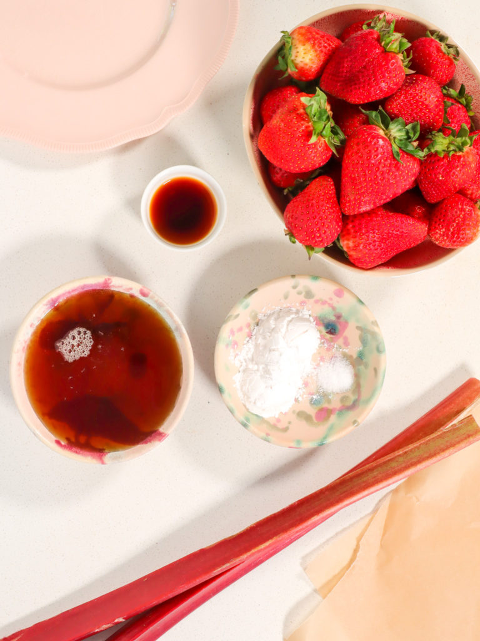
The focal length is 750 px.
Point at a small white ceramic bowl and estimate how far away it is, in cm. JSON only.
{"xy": [22, 355], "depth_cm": 40.8}
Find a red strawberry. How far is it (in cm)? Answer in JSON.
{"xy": [378, 163], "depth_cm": 37.1}
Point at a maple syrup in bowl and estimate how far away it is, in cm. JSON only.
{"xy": [101, 369], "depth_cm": 42.7}
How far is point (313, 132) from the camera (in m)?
0.37
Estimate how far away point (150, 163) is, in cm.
44.0
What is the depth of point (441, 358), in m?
0.46
